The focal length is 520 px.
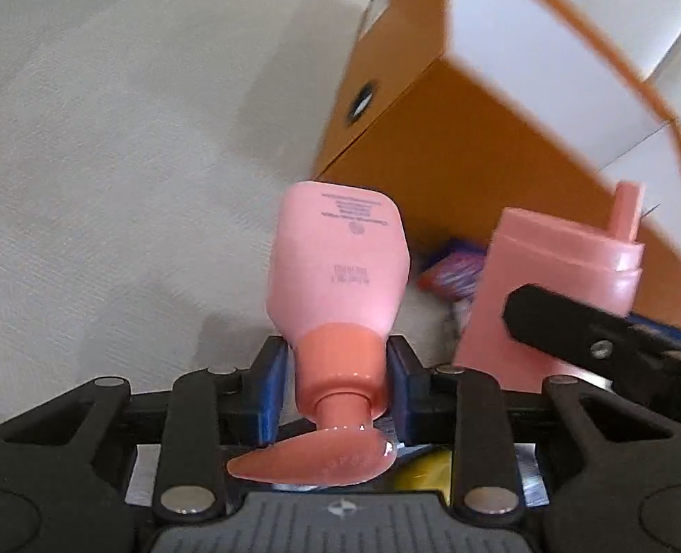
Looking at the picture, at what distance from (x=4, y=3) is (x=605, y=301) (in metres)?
0.324

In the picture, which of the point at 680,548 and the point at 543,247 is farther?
the point at 543,247

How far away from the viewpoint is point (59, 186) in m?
0.213

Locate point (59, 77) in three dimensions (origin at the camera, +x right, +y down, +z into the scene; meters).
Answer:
(-0.146, -0.101, 0.228)

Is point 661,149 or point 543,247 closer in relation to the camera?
point 543,247

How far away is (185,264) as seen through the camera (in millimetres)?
237

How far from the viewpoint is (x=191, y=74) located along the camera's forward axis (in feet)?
0.902

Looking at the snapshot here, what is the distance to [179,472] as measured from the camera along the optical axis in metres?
0.070

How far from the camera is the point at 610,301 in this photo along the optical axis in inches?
5.68

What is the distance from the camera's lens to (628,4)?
424 mm

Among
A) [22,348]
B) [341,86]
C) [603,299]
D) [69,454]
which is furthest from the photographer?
[341,86]

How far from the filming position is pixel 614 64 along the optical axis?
340 millimetres

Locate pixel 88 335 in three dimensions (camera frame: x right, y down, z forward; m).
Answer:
(-0.105, 0.026, 0.200)

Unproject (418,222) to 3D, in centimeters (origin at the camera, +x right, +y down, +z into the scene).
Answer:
(3.9, -2.7, 26.2)

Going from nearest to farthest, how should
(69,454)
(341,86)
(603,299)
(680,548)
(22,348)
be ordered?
1. (680,548)
2. (69,454)
3. (603,299)
4. (22,348)
5. (341,86)

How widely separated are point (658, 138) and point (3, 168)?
18.47 inches

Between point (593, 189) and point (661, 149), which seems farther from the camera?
point (661, 149)

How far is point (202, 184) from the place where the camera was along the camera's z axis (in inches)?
10.07

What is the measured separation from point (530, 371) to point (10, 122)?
247 millimetres

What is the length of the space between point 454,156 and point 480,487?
174 millimetres

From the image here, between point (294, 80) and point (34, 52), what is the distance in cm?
16.2

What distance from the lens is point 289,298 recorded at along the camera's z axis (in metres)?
0.143

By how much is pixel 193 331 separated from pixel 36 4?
20.9 cm
